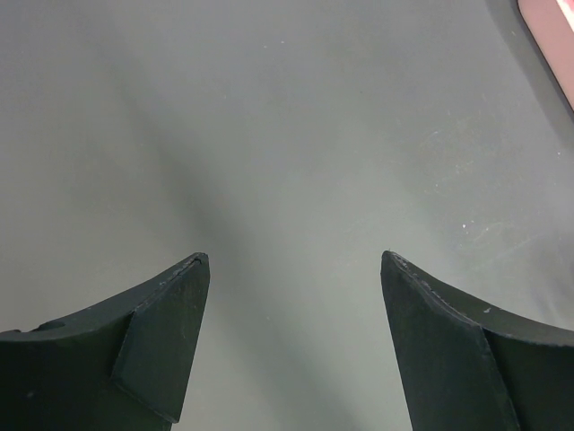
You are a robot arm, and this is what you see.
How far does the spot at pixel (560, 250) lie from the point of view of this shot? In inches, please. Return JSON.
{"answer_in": 12.4}
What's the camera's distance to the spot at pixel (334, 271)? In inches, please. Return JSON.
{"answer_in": 12.7}
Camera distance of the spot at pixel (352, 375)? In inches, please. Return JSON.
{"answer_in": 13.5}
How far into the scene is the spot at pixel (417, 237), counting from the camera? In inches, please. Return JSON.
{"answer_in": 12.4}
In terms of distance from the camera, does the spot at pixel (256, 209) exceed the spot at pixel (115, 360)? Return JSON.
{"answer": true}
